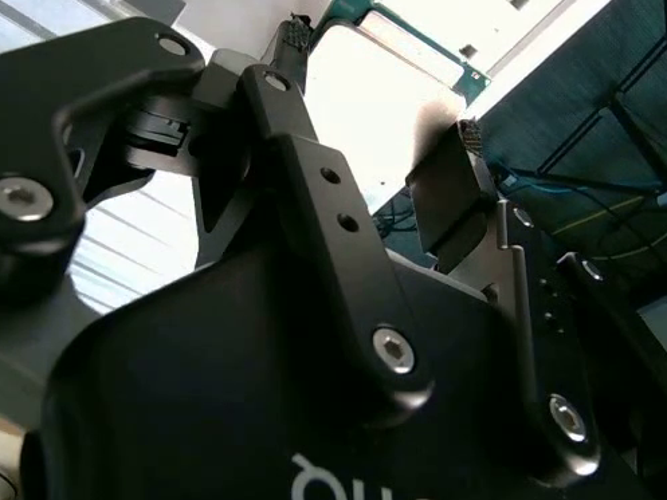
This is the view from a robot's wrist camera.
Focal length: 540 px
[request] Does the spot at pixel (341, 82) appear closer to the camera than the spot at pixel (368, 428) in this picture? Answer in JSON.
[reply] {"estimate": false}
[request] Determine whether the spot at pixel (246, 267) or the spot at pixel (3, 449) is closer to the camera. Answer in JSON.
[reply] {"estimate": "spot at pixel (246, 267)"}
[request] The spot at pixel (341, 82) and the spot at pixel (3, 449): distance? In centimeters, please. Answer in JSON.
[reply] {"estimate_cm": 117.3}
[request] The spot at pixel (244, 374) — depth? In centimeters, please. Answer in JSON.
[reply] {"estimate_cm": 6.7}
[request] The spot at pixel (660, 20): more than 50 centimetres from the lens or not? Answer in JSON.
[reply] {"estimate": true}
[request] distance from camera to the spot at pixel (659, 73)? In centimeters, please. Answer in JSON.
[reply] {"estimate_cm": 115.1}
